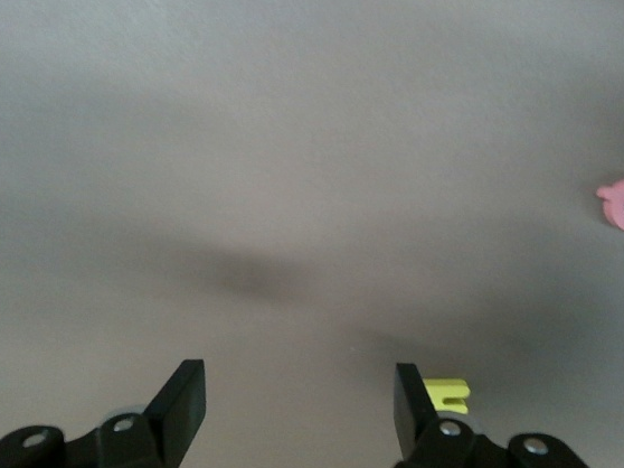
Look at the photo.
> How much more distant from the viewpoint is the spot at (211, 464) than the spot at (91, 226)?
Approx. 45mm
